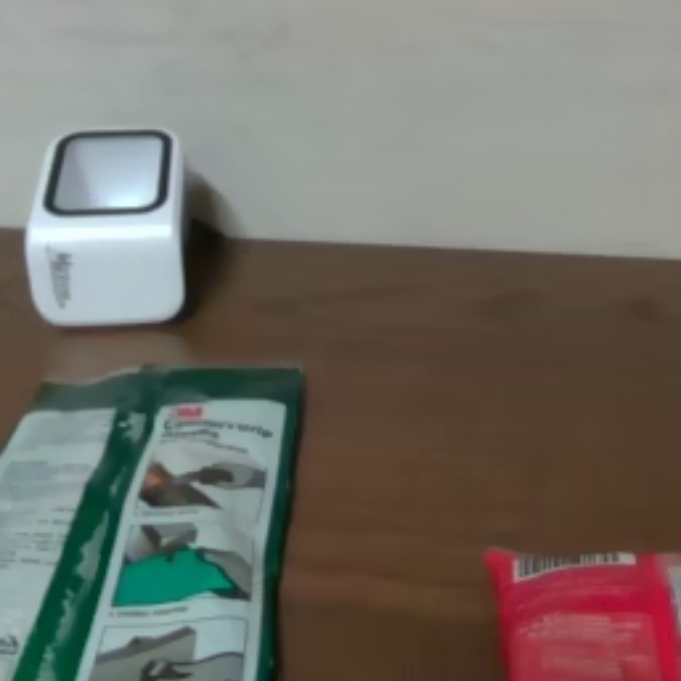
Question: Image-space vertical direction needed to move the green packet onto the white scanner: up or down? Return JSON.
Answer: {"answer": "up"}

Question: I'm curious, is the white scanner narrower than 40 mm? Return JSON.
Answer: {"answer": false}

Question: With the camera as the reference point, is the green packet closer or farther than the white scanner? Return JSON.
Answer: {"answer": "closer"}

